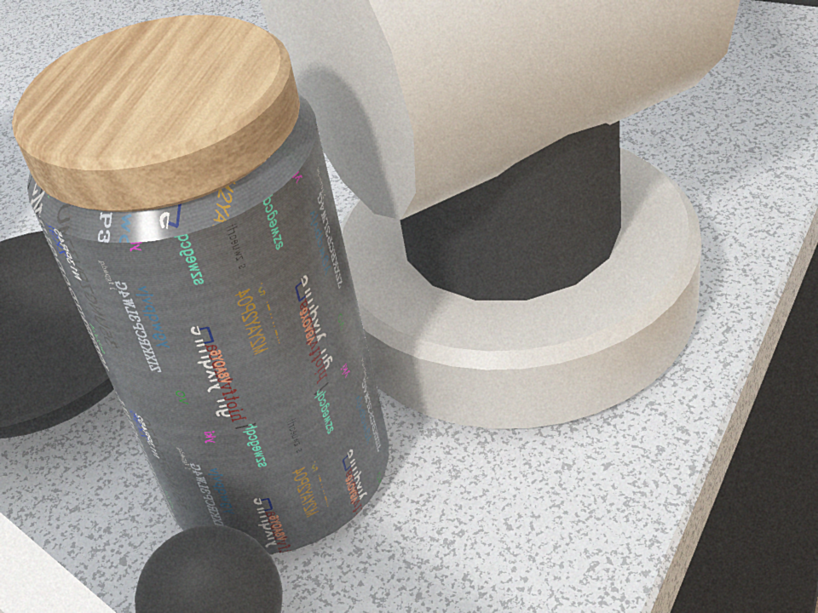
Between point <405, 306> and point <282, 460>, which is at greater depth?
Point <405, 306>

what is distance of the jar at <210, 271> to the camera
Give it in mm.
263 mm

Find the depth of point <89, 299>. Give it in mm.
276 mm

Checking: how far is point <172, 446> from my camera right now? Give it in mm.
306 mm

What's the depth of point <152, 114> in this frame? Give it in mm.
256 mm

